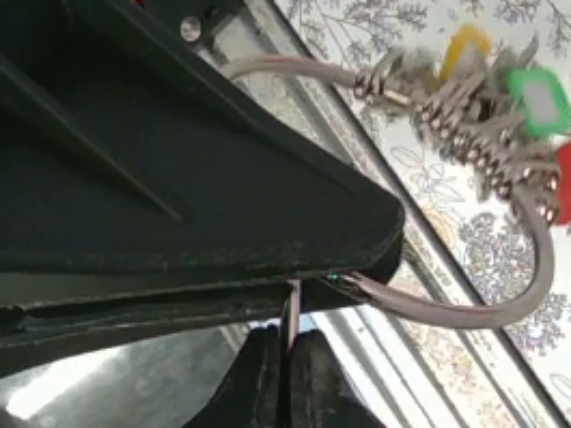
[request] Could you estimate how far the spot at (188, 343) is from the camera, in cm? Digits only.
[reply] 55.7
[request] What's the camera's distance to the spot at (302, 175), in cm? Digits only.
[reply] 14.5
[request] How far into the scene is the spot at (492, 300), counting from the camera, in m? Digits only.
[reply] 0.459
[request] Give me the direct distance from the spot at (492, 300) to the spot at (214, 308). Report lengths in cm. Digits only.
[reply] 33.7
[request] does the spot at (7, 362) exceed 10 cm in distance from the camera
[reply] yes
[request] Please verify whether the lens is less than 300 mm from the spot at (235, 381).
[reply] yes
